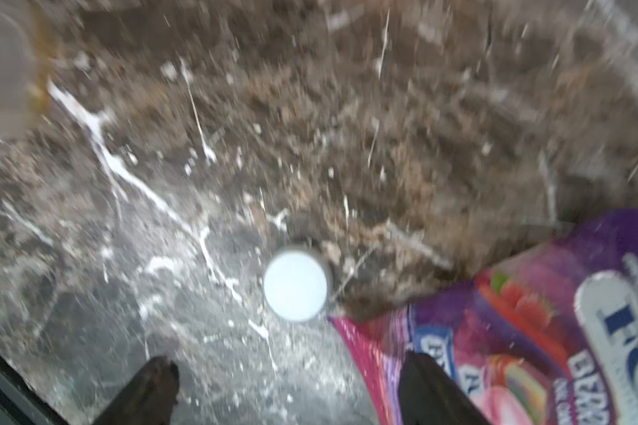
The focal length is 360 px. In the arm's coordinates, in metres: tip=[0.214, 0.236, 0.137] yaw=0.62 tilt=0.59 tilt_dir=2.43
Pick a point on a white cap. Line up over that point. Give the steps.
White cap: at (296, 278)
Going straight down, the gripper lands at: (322, 289)
Offset right in the picture ≈ -0.015 m
Offset up in the picture ≈ 0.005 m
Picture right, in the arm's axes = (cos(yaw), sin(yaw)) = (cos(0.62), sin(0.62)) = (0.814, 0.581)
Picture up, in the arm's axes = (-sin(yaw), cos(yaw)) = (-0.581, 0.814)
Move = offset right * picture right + offset up * picture up = -0.015 * (0.814, 0.581) + 0.005 * (-0.581, 0.814) = (-0.015, -0.005) m
Goal = tip + move = (0.214, 0.236) + (-0.015, -0.005) = (0.199, 0.231) m
Length of the move = sqrt((-0.015)^2 + (-0.005)^2) = 0.016 m
Lined up before moving (within 0.02 m)? 0.016 < 0.02, so yes
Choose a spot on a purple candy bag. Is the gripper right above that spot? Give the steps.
Purple candy bag: at (577, 340)
Going straight down, the gripper lands at: (322, 289)
Offset right in the picture ≈ 0.112 m
Offset up in the picture ≈ -0.011 m
Picture right, in the arm's axes = (cos(yaw), sin(yaw)) = (cos(0.62), sin(0.62)) = (0.814, 0.581)
Picture up, in the arm's axes = (-sin(yaw), cos(yaw)) = (-0.581, 0.814)
Move = offset right * picture right + offset up * picture up = 0.112 * (0.814, 0.581) + (-0.011) * (-0.581, 0.814) = (0.098, 0.056) m
Goal = tip + move = (0.214, 0.236) + (0.098, 0.056) = (0.312, 0.292) m
Length of the move = sqrt(0.098^2 + 0.056^2) = 0.113 m
Lined up (within 0.02 m)? 0.113 >= 0.02, so no
